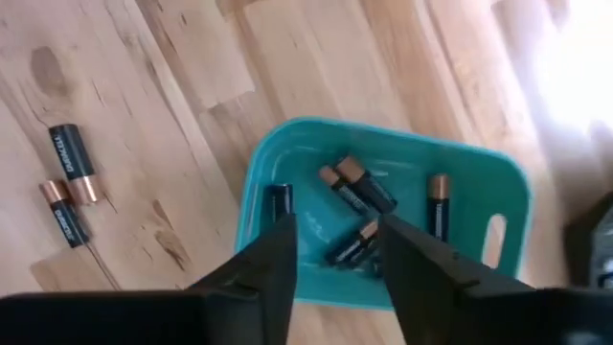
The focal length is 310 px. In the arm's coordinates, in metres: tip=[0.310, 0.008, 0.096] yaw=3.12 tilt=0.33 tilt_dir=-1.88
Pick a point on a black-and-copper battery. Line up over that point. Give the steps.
Black-and-copper battery: pixel (54, 191)
Where the gripper would land: (314, 193)
Gap right in the picture ≈ -0.159 m
Gap up in the picture ≈ 0.004 m
Picture right, in the arm's axes = (cos(yaw), sin(yaw)) = (cos(3.12), sin(3.12)) = (-1.000, 0.022)
Picture up, in the arm's axes = (-sin(yaw), cos(yaw)) = (-0.022, -1.000)
Move = gap right × picture right + gap up × picture up = -0.159 × (-1.000, 0.022) + 0.004 × (-0.022, -1.000) = (0.159, -0.007) m
Target = tip + move = (0.310, 0.008) + (0.159, -0.007) = (0.469, 0.001) m
Distance to move = √(0.159² + (-0.007)²) = 0.159 m
Lined up before moving (within 0.02 m)? 0.159 ≥ 0.02, so no
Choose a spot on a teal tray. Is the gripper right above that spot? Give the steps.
Teal tray: pixel (403, 157)
Where the gripper would land: (314, 193)
Gap right in the picture ≈ 0.057 m
Gap up in the picture ≈ 0.026 m
Picture right, in the arm's axes = (cos(yaw), sin(yaw)) = (cos(3.12), sin(3.12)) = (-1.000, 0.022)
Picture up, in the arm's axes = (-sin(yaw), cos(yaw)) = (-0.022, -1.000)
Move = gap right × picture right + gap up × picture up = 0.057 × (-1.000, 0.022) + 0.026 × (-0.022, -1.000) = (-0.058, -0.025) m
Target = tip + move = (0.310, 0.008) + (-0.058, -0.025) = (0.252, -0.017) m
Distance to move = √((-0.058)² + (-0.025)²) = 0.063 m
Lined up (within 0.02 m)? 0.063 ≥ 0.02, so no
